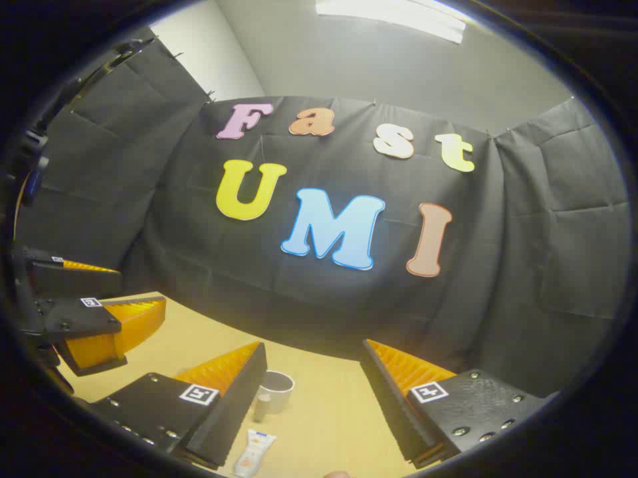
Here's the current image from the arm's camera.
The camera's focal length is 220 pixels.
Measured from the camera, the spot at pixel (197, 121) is 97.4 centimetres away.
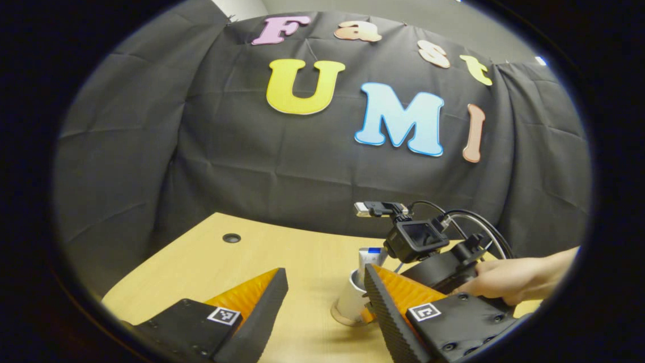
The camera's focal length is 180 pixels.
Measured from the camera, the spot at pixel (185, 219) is 78.3 centimetres away.
